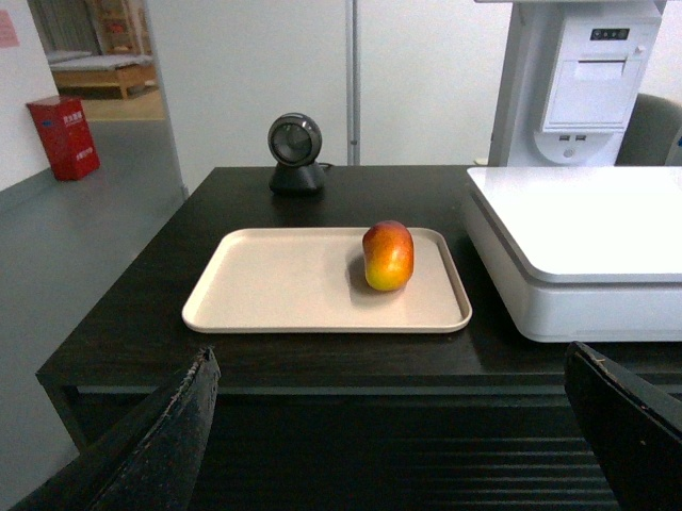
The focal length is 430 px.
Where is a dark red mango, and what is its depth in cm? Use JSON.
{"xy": [389, 257], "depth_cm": 47.2}
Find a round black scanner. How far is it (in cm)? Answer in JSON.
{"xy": [295, 149], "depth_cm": 73.2}
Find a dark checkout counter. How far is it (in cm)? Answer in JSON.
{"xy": [150, 320], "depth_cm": 45.4}
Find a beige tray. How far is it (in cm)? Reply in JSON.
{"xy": [289, 289], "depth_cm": 50.2}
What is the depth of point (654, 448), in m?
0.074
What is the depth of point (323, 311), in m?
0.464
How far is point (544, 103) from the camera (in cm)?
60.2
